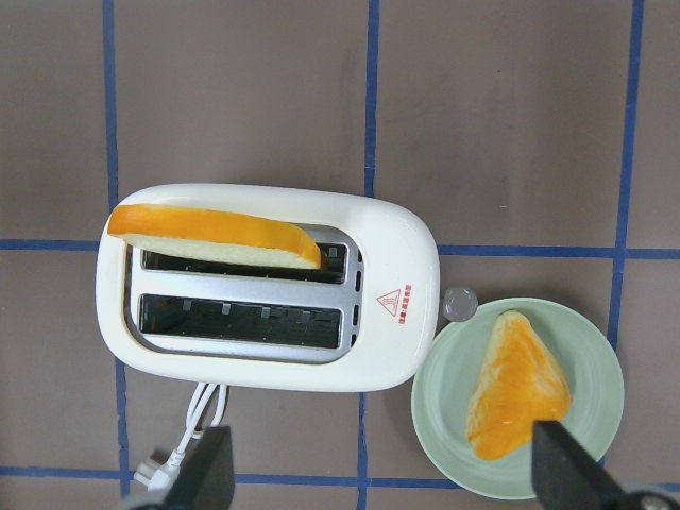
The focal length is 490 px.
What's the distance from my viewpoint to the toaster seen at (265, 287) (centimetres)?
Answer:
Roughly 31.3 centimetres from the viewpoint.
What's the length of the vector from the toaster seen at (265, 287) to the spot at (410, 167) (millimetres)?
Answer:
Around 212 millimetres, point to point.
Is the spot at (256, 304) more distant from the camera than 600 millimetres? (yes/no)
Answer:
no
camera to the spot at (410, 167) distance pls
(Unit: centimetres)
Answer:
The spot at (410, 167) sits about 46.1 centimetres away.
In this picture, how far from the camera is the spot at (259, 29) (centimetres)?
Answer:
Roughly 44.8 centimetres.
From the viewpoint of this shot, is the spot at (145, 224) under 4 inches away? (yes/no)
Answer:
no
